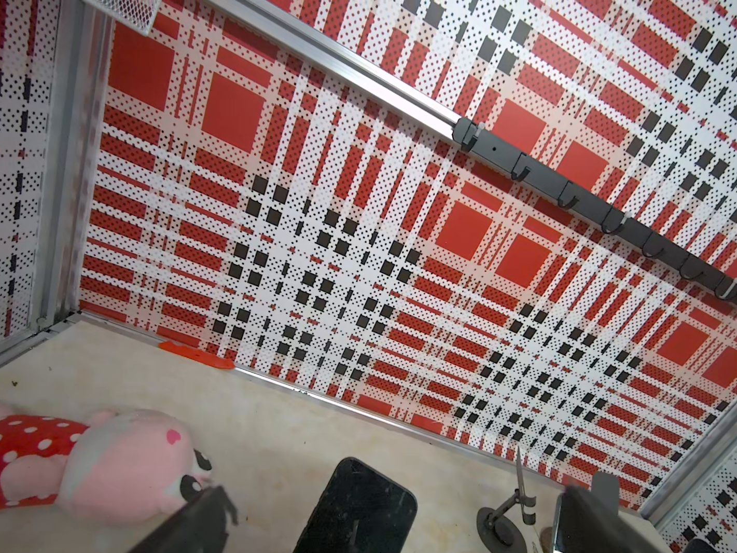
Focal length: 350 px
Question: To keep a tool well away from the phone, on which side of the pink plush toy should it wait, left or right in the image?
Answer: left

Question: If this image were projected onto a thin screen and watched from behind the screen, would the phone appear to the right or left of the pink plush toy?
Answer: left

